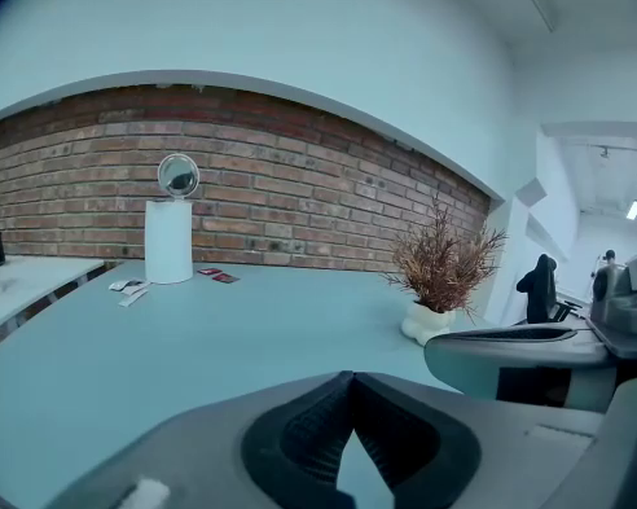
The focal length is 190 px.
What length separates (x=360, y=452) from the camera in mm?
130

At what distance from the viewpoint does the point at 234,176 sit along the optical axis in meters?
0.70

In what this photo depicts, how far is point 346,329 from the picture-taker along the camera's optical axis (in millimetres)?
372

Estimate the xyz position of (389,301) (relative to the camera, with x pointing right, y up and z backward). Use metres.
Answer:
(0.216, -0.142, -0.561)

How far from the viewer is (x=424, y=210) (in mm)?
982

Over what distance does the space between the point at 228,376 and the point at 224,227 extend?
0.62m

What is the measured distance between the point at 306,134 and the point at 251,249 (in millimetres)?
507

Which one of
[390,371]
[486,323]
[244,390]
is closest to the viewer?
[244,390]

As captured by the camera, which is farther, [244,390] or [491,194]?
[491,194]

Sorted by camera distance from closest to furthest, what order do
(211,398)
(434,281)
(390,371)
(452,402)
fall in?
(452,402) < (211,398) < (390,371) < (434,281)

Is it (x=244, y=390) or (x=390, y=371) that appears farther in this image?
(x=390, y=371)

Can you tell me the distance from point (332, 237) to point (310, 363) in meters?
0.64

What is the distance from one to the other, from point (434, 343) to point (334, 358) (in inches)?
8.90

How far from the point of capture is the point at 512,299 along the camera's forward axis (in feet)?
5.30

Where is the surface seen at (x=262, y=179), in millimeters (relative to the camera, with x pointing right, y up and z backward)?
(-217, 287, -734)

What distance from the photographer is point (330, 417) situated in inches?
2.83

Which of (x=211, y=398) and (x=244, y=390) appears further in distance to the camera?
(x=244, y=390)

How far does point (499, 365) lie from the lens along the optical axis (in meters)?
0.06

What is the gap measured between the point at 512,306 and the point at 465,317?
2.35 metres

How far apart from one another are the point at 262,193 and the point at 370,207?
47.8cm

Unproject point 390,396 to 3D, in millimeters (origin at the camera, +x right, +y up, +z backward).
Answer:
(29, -61, -66)

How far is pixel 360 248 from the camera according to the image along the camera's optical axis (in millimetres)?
907

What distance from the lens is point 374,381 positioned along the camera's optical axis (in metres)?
0.08
